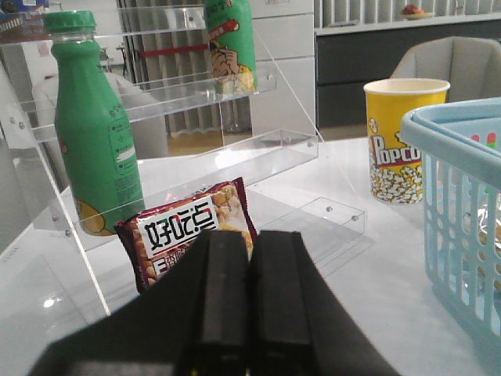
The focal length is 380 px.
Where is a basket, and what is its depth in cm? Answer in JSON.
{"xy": [456, 135], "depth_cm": 30.4}
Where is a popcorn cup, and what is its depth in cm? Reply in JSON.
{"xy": [395, 168], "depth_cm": 58.7}
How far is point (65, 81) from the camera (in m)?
0.339
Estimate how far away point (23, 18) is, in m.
0.418
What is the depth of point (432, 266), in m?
0.405
